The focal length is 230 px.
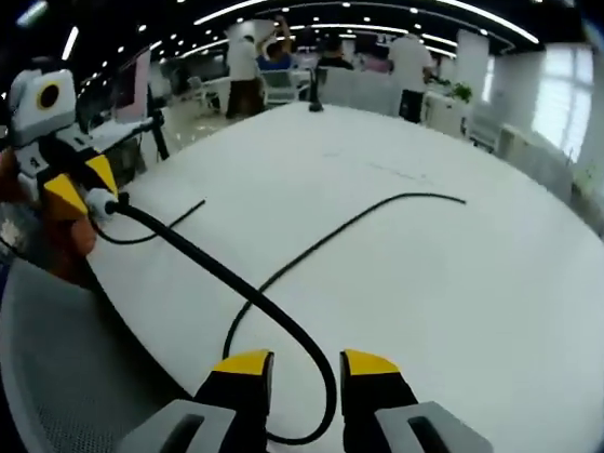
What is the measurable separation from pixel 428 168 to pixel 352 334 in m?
0.531

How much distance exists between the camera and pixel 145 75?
0.417 meters

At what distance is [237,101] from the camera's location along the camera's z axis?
10.673 feet

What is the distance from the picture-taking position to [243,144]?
0.656m

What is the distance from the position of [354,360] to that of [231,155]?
24.08 inches

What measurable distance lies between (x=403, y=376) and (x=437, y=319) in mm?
94

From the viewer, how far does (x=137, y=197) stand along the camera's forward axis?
45.4 centimetres

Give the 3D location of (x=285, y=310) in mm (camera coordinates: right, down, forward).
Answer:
(-19, 101, 260)

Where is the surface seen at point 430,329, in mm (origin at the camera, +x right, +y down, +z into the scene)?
(165, 128, 236)

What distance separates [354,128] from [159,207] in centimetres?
69.8

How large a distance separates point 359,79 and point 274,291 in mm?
1253

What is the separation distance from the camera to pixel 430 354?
211 millimetres

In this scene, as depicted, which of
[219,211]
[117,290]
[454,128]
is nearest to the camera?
[117,290]

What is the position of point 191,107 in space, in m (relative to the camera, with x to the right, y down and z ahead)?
(-2.162, -2.406, 3.723)

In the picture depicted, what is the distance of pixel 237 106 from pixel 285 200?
3.651m

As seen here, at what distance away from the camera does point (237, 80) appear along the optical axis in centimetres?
298.5

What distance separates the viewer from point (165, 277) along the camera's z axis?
11.29 inches

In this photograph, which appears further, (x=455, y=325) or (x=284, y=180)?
(x=284, y=180)

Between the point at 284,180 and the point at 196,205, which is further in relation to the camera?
the point at 284,180

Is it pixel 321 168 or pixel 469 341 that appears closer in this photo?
pixel 469 341

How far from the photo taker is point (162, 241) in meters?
0.341

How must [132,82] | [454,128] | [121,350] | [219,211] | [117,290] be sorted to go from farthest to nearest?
[454,128] → [132,82] → [219,211] → [117,290] → [121,350]

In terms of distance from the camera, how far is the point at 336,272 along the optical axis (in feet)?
0.999
